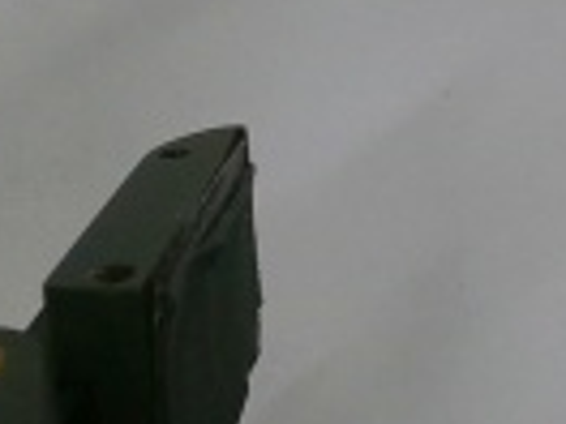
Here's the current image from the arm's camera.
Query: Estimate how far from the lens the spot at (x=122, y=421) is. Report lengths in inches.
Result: 3.1 in
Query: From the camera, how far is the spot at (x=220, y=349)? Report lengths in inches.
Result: 3.7 in
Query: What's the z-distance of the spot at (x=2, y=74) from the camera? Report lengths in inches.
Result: 7.0 in
